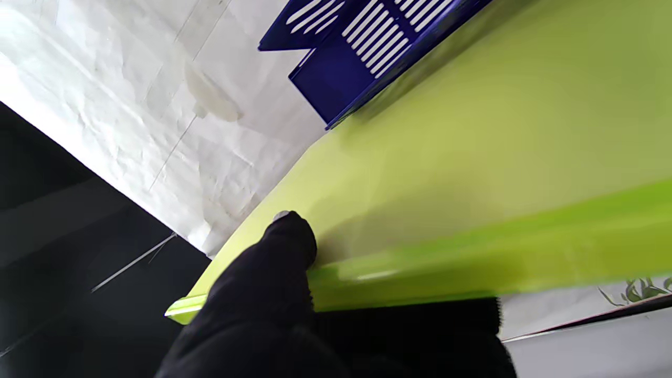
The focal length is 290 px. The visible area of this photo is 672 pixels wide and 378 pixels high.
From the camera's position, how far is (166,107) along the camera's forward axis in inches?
25.22

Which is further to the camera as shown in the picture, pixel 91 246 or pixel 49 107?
pixel 91 246

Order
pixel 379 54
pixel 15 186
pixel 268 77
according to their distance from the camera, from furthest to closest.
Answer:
pixel 15 186
pixel 268 77
pixel 379 54

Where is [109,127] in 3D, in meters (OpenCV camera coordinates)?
(-0.550, -0.182, 0.710)

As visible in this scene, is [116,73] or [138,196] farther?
[138,196]

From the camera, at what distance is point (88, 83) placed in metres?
0.646

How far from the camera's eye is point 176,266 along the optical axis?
247.5 centimetres

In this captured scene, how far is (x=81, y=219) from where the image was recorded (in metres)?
2.159

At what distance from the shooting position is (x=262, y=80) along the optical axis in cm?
57.4

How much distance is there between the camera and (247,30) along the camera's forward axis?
52.6 centimetres

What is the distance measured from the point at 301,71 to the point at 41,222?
260.1cm

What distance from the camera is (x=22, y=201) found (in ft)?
6.577

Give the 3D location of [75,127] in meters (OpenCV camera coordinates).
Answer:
(-0.661, -0.191, 0.735)

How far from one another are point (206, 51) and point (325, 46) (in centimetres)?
37.5

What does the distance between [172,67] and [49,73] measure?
0.336 metres

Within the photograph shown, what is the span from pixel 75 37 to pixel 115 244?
84.51 inches

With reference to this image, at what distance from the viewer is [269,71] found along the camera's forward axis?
0.562 meters

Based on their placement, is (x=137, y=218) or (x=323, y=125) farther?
(x=137, y=218)

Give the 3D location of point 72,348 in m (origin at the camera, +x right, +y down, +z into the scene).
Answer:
(-1.570, 0.896, 1.715)

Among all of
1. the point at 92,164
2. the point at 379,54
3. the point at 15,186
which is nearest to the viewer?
the point at 379,54

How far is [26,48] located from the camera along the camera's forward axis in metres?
0.628

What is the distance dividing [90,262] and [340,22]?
259.2 cm

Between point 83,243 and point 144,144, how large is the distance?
2052 mm
